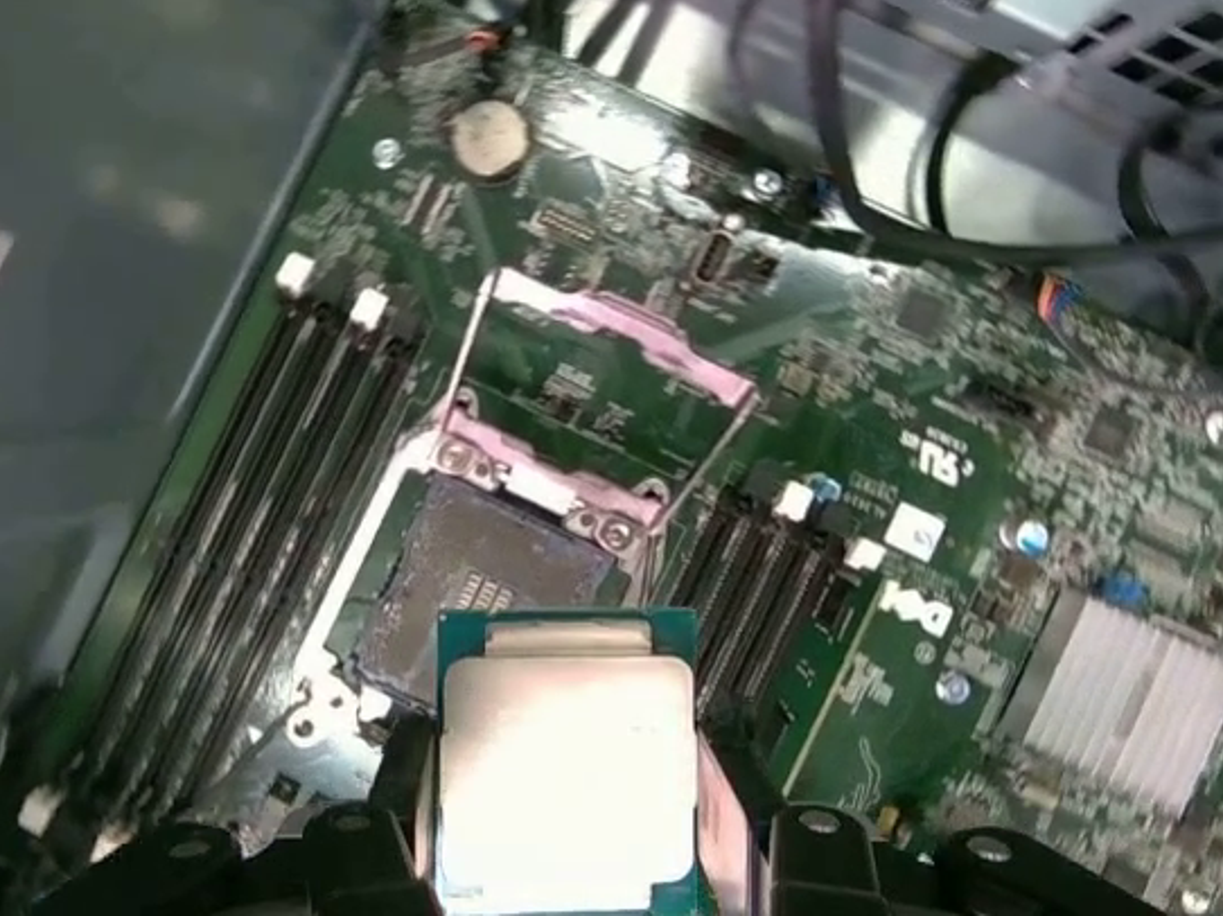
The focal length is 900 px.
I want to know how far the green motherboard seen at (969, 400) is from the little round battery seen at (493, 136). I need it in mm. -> 144 mm
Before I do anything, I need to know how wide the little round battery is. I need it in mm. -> 21 mm
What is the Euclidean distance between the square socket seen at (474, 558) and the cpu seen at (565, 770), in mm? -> 88 mm
